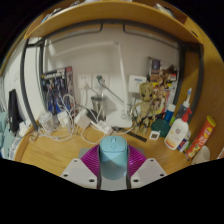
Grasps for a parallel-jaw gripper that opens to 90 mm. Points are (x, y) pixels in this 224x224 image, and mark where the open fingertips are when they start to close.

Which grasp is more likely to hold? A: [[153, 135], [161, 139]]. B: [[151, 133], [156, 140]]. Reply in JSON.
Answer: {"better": "B", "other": "blocked"}

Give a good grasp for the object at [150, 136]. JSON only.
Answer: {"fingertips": [[147, 134], [159, 139]]}

